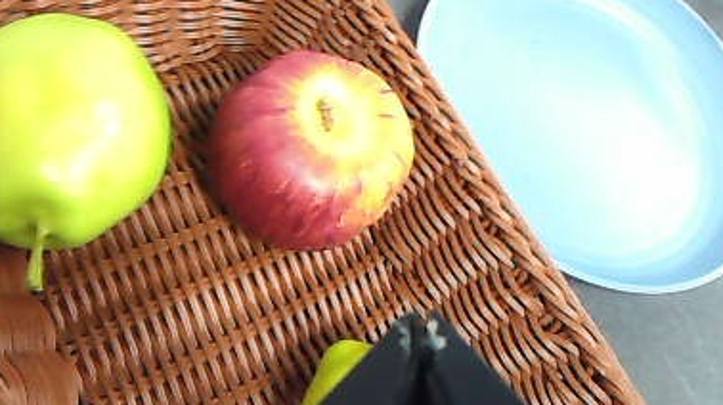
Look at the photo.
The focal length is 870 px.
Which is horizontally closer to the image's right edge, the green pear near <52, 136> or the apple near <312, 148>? the apple
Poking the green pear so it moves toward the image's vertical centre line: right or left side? left
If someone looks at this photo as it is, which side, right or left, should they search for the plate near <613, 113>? right
